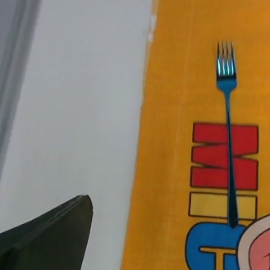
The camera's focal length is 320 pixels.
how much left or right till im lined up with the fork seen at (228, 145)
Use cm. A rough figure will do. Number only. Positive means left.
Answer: -5
